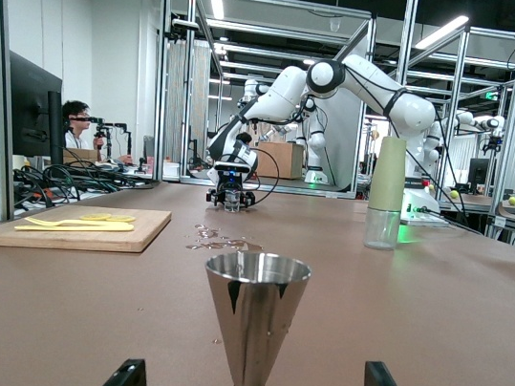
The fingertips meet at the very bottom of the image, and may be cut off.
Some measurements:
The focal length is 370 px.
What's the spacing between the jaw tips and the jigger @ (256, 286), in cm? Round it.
~4cm
